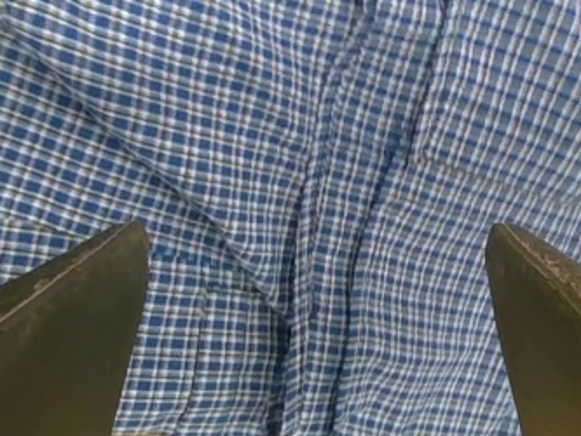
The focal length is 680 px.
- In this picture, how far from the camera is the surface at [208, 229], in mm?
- 238 millimetres
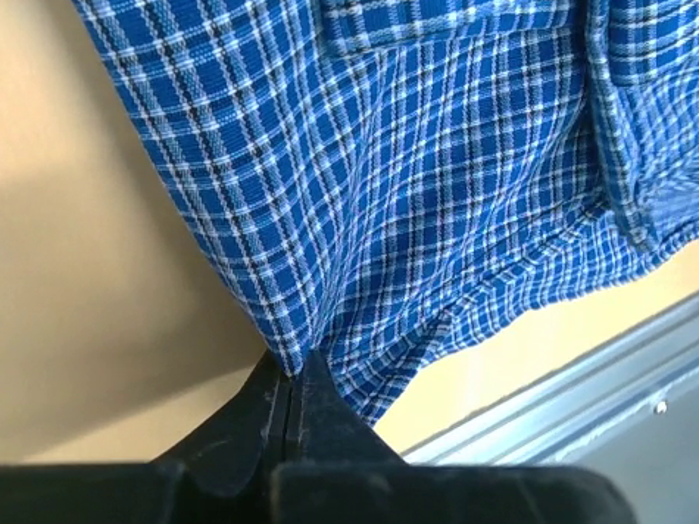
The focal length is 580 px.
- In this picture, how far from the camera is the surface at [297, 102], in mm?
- 103 millimetres
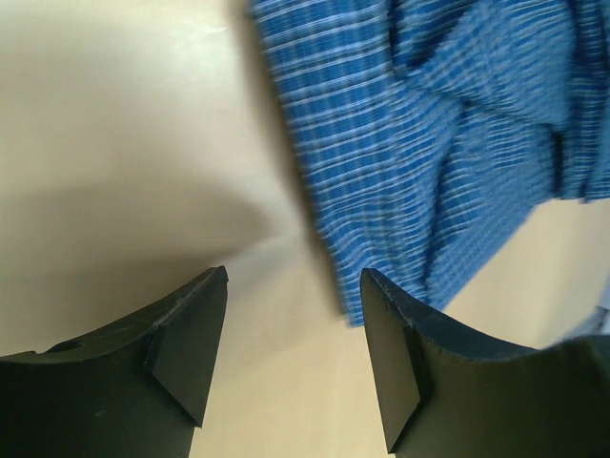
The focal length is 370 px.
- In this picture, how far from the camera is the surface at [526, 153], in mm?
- 251 millimetres
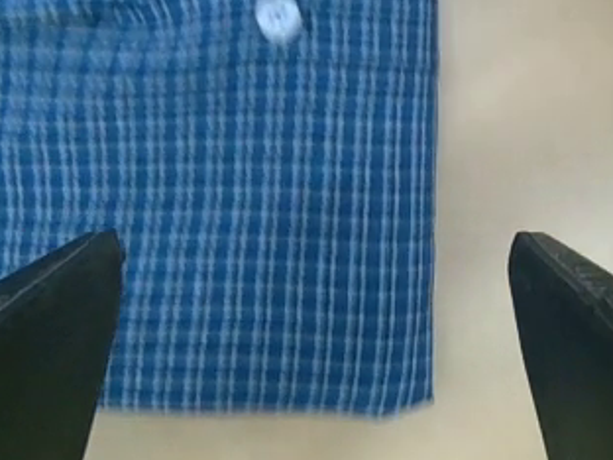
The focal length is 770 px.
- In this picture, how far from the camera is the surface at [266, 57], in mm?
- 223 millimetres
